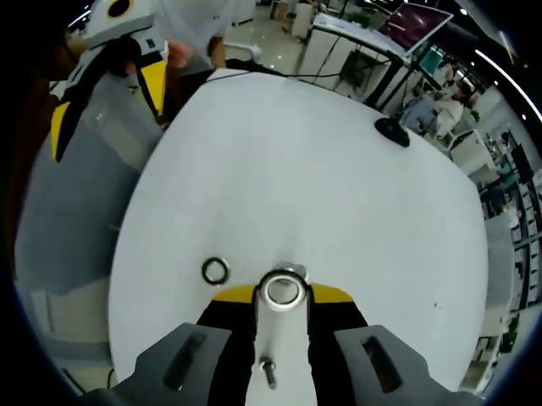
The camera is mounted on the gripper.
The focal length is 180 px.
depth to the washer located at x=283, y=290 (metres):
0.202
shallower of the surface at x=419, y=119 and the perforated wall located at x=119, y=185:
not in the image
